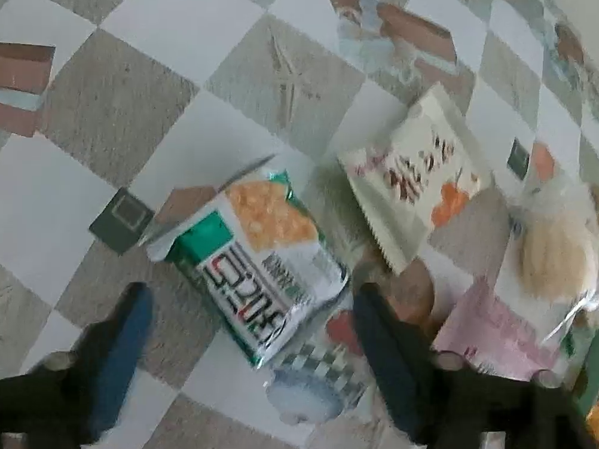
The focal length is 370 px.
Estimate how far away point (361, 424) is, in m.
0.15
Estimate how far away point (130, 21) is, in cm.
16.8
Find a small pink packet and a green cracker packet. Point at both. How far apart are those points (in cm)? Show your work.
Small pink packet: at (482, 330), depth ≈ 14.2 cm
Green cracker packet: at (253, 252), depth ≈ 13.3 cm
Offset across the image ≈ 11.9 cm
Depth offset = 14.2 - 13.3 = 0.9 cm
Distance = sqrt(offset across the image^2 + depth offset^2) = sqrt(11.9^2 + 0.9^2) = 11.9 cm
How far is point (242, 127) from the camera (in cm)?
16.8
